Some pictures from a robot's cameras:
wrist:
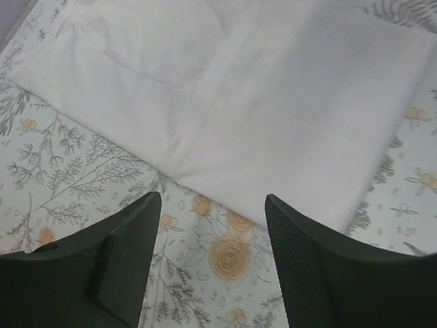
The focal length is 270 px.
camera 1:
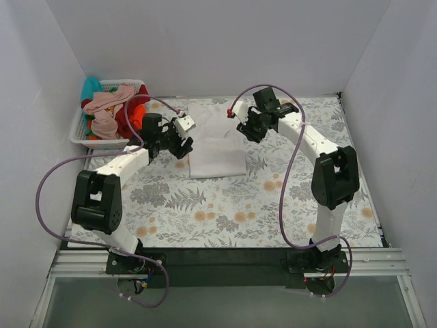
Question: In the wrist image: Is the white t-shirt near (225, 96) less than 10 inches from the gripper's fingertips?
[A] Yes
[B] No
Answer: [A]

